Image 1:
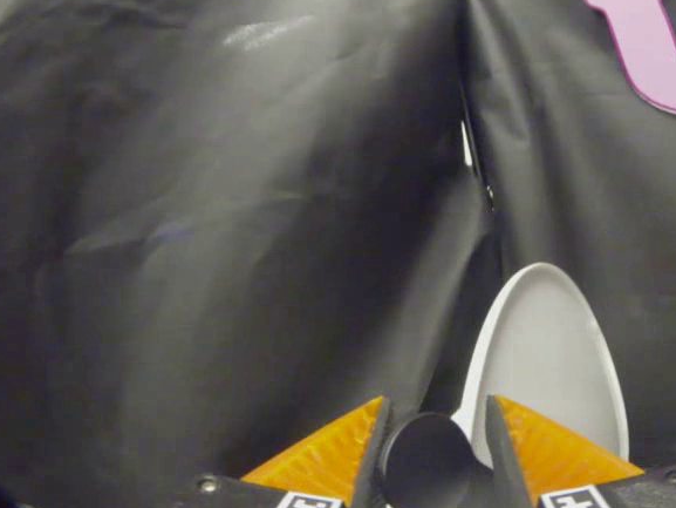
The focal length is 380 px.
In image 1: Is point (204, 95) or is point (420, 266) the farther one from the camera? point (420, 266)
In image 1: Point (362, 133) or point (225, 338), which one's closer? point (225, 338)
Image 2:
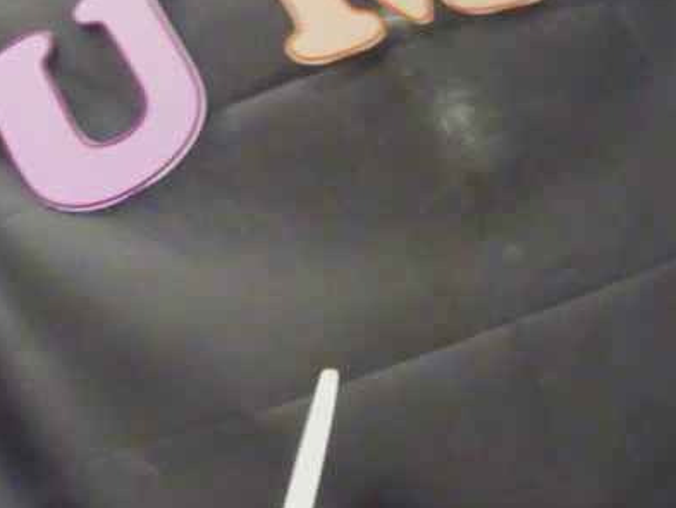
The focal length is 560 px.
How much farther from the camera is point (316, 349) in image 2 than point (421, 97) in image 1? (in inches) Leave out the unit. 2.8
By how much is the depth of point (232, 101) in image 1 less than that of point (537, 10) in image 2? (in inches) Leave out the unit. 8.3
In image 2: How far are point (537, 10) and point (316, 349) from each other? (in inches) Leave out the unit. 20.2
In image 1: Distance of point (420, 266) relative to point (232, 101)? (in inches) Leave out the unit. 12.0
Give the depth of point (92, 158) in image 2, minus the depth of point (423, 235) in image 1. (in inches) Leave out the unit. 4.0
